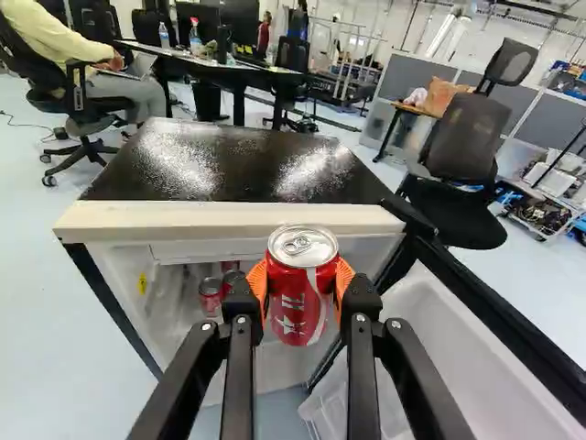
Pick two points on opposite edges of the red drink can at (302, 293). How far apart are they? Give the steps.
Real size ≈ 10.8 cm
Opposite edges: (302, 225), (302, 345)
Size in the image = 345 − 225 = 120 px
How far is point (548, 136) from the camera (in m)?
2.430
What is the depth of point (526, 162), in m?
2.619
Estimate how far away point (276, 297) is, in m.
0.175
